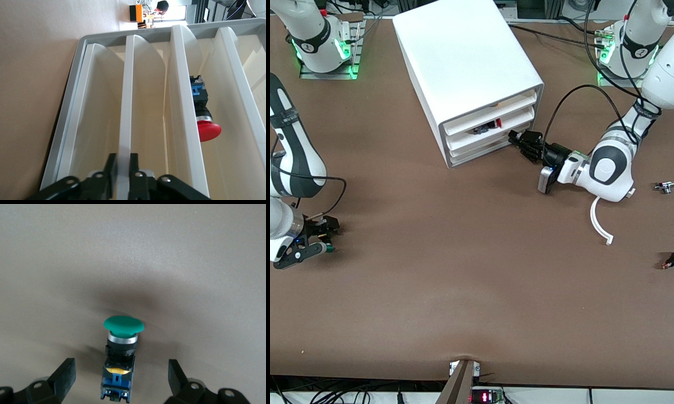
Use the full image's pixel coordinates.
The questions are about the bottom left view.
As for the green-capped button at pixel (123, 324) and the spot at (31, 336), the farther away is the spot at (31, 336).
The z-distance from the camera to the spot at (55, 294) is 17.5 centimeters.
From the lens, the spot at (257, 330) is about 16.8 centimeters away.
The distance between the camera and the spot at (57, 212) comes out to 16.0 centimeters.
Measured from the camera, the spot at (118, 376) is 15.2 centimeters away.
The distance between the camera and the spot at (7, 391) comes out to 10.0 centimeters.
